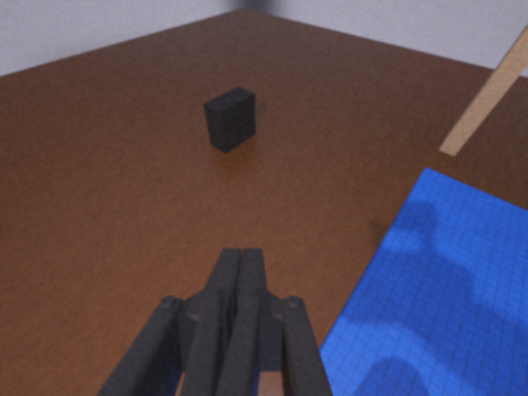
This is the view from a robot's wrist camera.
How far would my fingertips travel in a straight line to get to the point at <505, 367>? (Unit: inches)
13.3 inches

Along the gripper's pointing direction, how far is the fingertip plane from the point at <496, 378>? (Unit: inches)
3.2 inches

How far ahead of the fingertips is the point at <421, 340>, measured along the gripper's pointing direction? (Unit: inches)
4.3 inches

To line the hand up with the point at <496, 378>, how far left or right, and how far up or down? (Unit: inches)
right by 10.2 inches, then down by 7.0 inches

Relative to where the hand is now, is the point at <421, 340> left or right?
right

